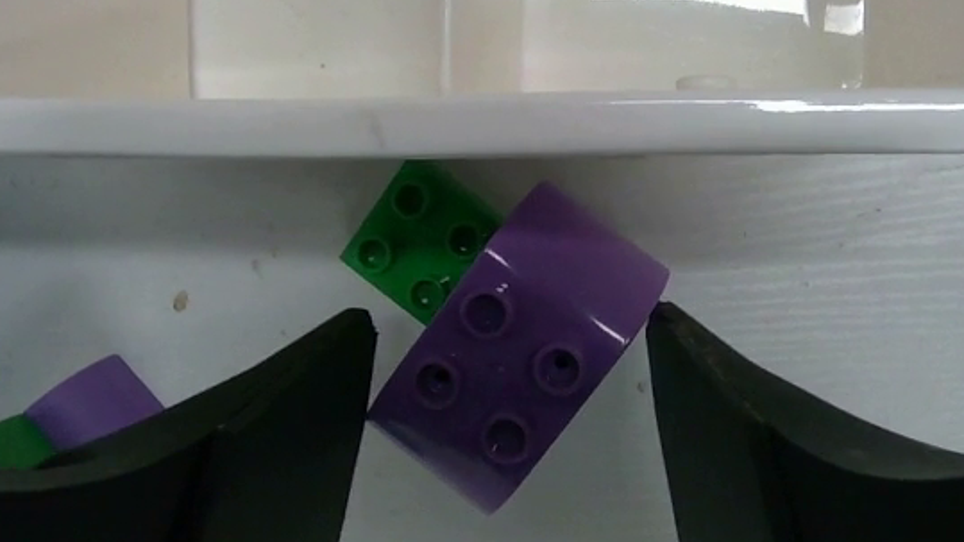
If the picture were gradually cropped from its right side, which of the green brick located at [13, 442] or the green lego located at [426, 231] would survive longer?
the green brick
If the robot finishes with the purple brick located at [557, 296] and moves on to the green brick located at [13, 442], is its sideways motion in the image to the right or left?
left
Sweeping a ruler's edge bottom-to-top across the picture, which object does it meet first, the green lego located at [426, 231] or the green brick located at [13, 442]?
the green brick
